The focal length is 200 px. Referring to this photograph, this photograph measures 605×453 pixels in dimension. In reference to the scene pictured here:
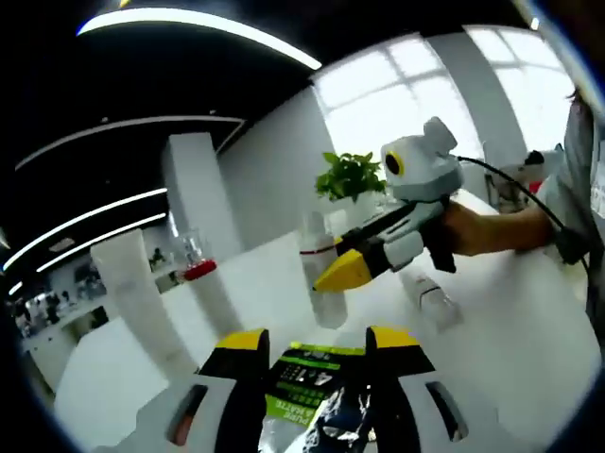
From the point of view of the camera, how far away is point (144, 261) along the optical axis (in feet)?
0.47

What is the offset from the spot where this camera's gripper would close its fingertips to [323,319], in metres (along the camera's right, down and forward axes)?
(0.014, 0.032, 0.069)

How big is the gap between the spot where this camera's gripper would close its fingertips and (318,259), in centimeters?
6.6

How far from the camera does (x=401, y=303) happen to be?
23.5 centimetres

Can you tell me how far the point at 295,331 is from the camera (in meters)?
0.25

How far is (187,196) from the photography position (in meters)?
2.38

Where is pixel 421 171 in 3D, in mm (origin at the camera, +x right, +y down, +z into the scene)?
(100, -62, 158)

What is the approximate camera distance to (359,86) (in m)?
1.99

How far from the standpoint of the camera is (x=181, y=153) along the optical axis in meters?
2.31

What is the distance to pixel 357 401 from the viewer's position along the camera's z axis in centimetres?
11.5

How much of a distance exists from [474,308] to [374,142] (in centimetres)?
246.9

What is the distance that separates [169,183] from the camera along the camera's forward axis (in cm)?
247.4

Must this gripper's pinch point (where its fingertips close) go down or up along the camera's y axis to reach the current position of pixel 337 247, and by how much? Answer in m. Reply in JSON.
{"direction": "up", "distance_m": 0.040}

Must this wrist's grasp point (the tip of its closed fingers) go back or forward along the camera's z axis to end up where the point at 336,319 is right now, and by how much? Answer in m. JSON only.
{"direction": "forward", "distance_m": 0.069}

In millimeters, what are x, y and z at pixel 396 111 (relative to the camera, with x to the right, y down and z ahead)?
(1000, -1514, 1898)

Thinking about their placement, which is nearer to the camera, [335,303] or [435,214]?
[435,214]

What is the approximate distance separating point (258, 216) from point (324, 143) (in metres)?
1.82

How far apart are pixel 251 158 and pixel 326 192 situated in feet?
9.13

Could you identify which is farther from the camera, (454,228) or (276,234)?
(276,234)

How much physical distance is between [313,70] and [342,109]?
82.4 cm

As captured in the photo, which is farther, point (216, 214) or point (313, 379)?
point (216, 214)

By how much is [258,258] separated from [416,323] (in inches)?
29.75

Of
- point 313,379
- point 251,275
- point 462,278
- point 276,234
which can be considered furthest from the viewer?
point 276,234

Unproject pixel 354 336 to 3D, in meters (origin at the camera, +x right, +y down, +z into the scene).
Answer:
(0.048, 0.112, 0.206)

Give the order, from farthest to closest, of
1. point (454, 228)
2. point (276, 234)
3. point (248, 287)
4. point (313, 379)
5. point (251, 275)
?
point (276, 234) > point (251, 275) > point (248, 287) > point (454, 228) > point (313, 379)

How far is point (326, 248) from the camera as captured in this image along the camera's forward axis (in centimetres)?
18.5

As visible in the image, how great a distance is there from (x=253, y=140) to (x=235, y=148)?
54.7cm
